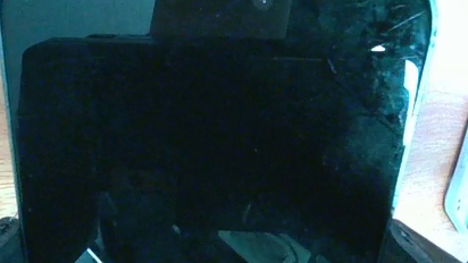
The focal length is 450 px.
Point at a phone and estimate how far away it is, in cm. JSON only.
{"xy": [214, 99], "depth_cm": 7.9}
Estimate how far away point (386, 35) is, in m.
0.07
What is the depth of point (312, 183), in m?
0.08
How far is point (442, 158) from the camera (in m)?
0.45
